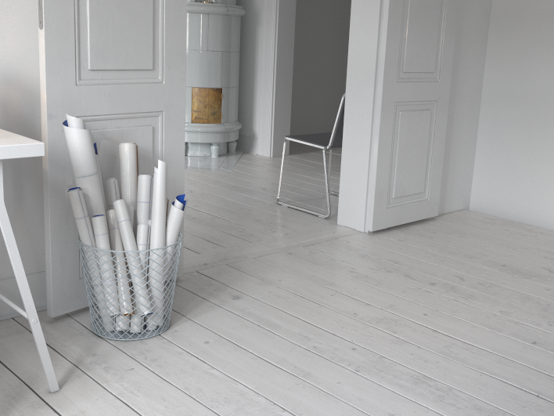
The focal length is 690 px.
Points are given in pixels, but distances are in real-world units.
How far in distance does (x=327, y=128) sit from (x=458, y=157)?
360cm

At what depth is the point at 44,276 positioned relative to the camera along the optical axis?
2.78 m

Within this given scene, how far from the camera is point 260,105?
647 cm

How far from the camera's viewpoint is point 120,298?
99.9 inches

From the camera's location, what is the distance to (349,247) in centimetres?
377

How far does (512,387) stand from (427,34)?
92.3 inches

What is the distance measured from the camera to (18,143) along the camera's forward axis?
1.92 m

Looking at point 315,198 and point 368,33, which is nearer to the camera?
point 368,33

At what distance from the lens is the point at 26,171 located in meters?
2.64

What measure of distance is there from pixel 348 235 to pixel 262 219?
1.88 ft

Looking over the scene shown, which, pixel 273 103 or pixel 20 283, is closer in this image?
pixel 20 283

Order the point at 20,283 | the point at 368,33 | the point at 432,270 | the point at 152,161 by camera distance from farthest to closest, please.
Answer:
the point at 368,33
the point at 432,270
the point at 152,161
the point at 20,283

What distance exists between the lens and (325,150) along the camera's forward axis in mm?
4315

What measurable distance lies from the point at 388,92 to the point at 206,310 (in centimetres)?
173

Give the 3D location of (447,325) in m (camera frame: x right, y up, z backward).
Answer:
(0.69, -0.47, -2.78)

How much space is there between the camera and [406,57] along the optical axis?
3.91m

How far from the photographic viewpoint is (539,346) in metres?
2.61

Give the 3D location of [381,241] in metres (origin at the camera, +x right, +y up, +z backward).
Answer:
(0.59, -0.19, -3.91)

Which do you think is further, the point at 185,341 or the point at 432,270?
the point at 432,270

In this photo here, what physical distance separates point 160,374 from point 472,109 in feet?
10.1

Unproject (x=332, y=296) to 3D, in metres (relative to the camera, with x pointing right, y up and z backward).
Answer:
(0.25, -0.39, -3.05)

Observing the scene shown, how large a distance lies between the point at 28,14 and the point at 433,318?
195 centimetres

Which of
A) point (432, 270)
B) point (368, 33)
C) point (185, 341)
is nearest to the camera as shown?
point (185, 341)
